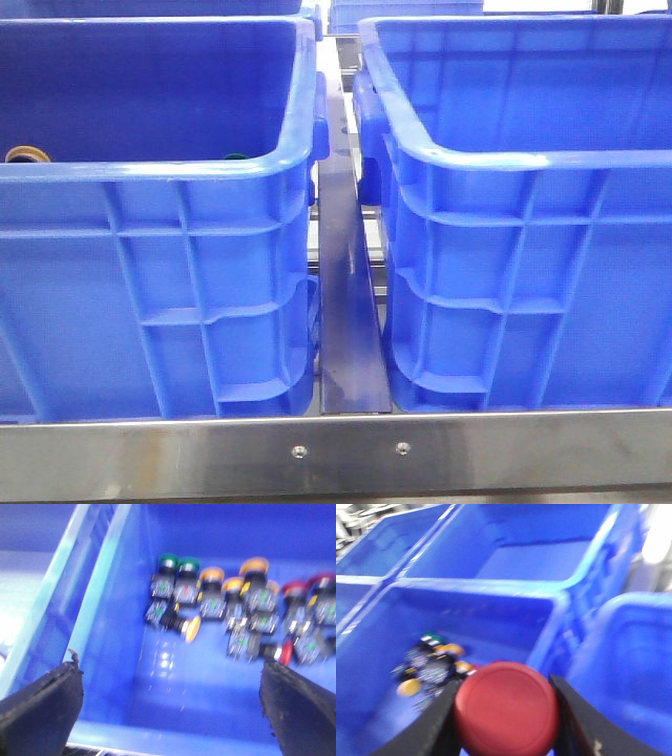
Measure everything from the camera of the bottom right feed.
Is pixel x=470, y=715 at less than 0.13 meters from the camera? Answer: Yes.
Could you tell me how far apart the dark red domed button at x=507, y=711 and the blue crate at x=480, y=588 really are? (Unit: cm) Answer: About 35.8 centimeters.
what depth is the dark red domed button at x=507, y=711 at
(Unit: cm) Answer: About 9.5 centimeters.
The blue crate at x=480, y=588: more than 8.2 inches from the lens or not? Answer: Yes.
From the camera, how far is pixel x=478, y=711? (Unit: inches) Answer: About 3.7 inches.
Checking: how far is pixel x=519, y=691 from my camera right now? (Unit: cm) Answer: About 9.9 centimeters.
